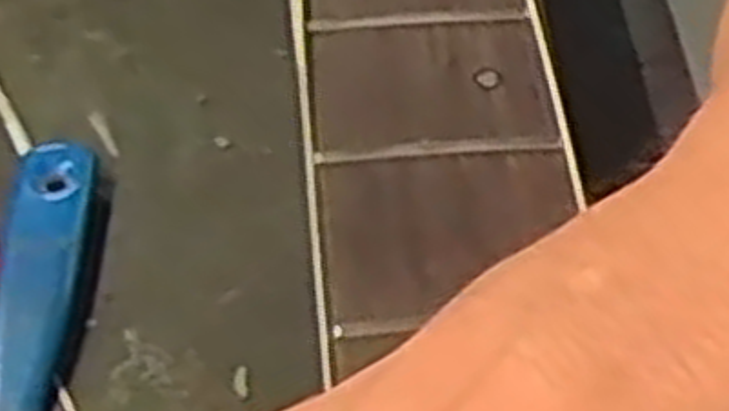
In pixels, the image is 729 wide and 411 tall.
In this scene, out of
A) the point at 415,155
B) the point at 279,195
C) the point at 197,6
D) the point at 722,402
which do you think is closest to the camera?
the point at 722,402

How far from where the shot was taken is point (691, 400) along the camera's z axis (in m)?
0.145

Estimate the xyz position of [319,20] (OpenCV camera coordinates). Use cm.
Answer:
(-0.9, -3.6, 27.5)

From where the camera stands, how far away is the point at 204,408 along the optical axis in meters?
0.296

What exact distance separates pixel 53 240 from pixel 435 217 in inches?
4.43

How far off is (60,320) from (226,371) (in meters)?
0.037

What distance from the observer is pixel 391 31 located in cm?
27.5

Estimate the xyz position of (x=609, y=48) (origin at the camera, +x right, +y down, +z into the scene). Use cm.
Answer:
(7.3, -4.7, 41.5)

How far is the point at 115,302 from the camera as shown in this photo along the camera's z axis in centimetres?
31.5

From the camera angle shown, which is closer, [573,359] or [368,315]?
[573,359]

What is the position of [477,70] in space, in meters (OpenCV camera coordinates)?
(0.021, -0.026, 0.265)

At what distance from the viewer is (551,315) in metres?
0.168

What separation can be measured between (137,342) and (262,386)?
0.030 m

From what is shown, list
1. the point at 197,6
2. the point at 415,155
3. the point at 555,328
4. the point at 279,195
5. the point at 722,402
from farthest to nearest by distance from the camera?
the point at 197,6, the point at 279,195, the point at 415,155, the point at 555,328, the point at 722,402

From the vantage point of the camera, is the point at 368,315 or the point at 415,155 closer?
the point at 368,315

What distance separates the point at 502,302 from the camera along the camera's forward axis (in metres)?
0.177

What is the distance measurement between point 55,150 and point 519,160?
13.5cm

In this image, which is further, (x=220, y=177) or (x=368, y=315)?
(x=220, y=177)

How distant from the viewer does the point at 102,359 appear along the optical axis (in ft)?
1.006

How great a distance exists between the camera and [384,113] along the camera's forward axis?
0.842ft

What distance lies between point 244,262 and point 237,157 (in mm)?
36

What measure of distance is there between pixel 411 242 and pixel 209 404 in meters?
0.083

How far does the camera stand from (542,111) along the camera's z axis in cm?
25.5
